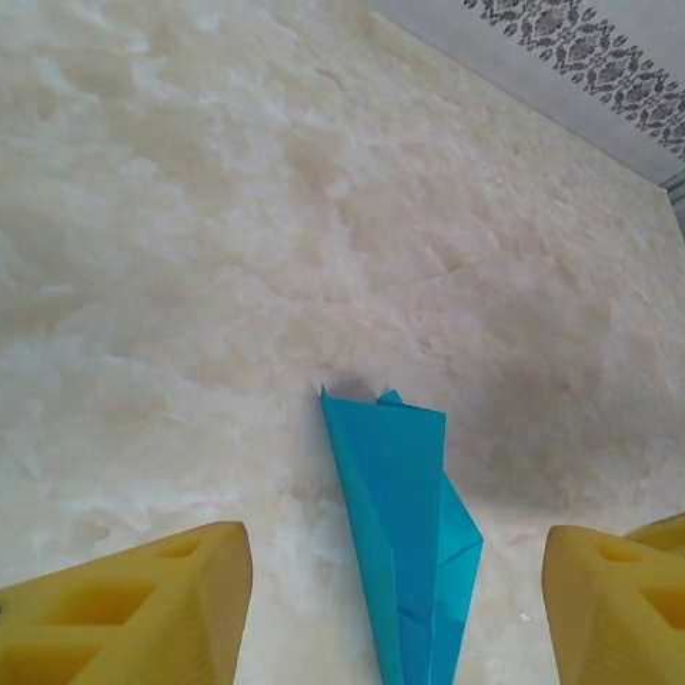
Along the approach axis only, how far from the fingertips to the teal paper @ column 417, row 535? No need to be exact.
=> about 128 millimetres
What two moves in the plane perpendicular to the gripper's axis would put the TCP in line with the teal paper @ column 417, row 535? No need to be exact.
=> 10 millimetres to the right, 123 millimetres down
